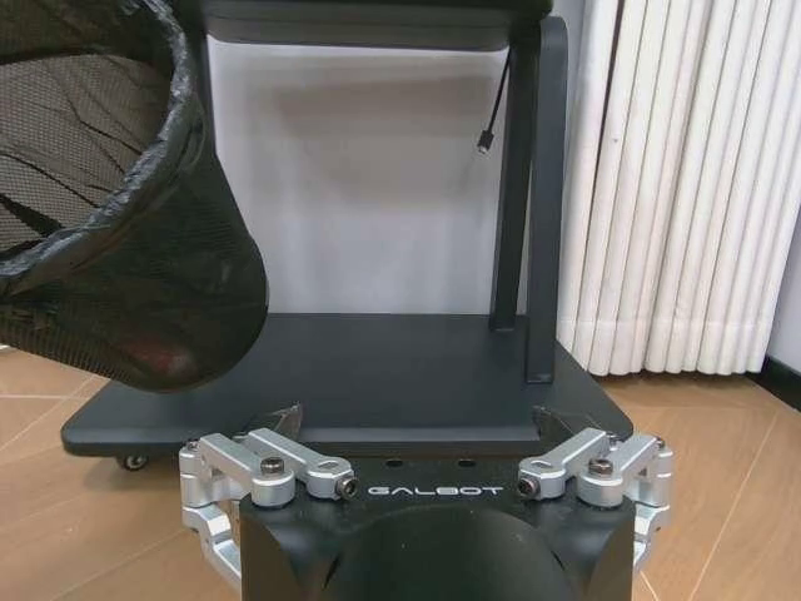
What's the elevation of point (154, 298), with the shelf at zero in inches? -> 9
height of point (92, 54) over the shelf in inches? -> 15
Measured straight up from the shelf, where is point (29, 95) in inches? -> 14
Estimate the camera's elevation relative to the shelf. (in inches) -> 13
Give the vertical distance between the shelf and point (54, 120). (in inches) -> 13
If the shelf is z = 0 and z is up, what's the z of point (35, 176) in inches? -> 12
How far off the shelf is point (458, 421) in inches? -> 0
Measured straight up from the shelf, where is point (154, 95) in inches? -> 14
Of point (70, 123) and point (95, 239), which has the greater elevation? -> point (70, 123)
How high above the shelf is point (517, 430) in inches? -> 0
